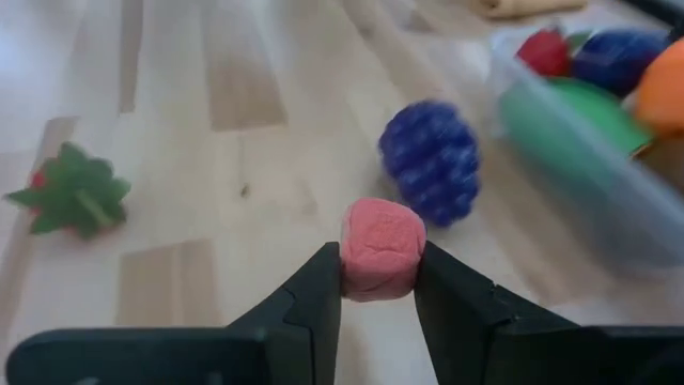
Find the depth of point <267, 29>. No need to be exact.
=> 30 cm
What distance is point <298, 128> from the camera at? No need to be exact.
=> 22 cm
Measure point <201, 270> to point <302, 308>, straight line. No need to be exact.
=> 10 cm
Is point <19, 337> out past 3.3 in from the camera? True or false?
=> True
